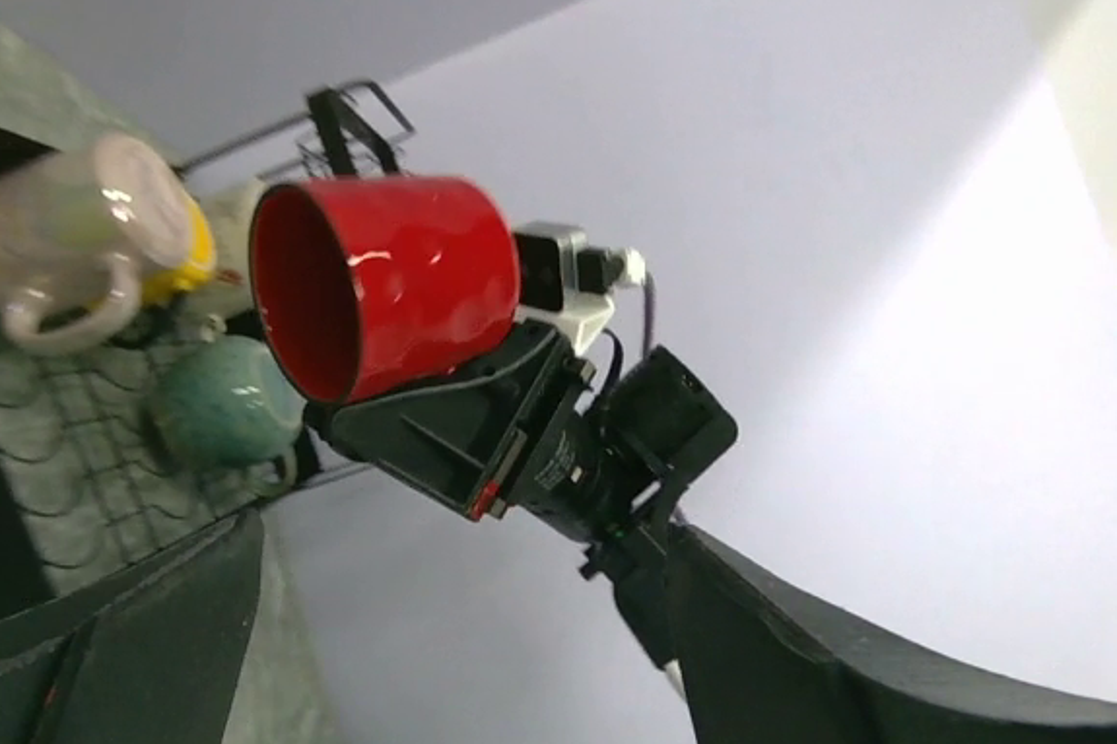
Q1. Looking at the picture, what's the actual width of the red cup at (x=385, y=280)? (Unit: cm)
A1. 8 centimeters.

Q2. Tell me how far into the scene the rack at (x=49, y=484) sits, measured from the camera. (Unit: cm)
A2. 47 centimeters.

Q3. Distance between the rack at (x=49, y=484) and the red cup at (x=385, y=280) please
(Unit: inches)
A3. 13 inches.

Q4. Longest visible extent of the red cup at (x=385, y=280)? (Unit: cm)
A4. 11 centimeters.

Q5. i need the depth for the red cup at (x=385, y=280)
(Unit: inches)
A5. 11 inches.

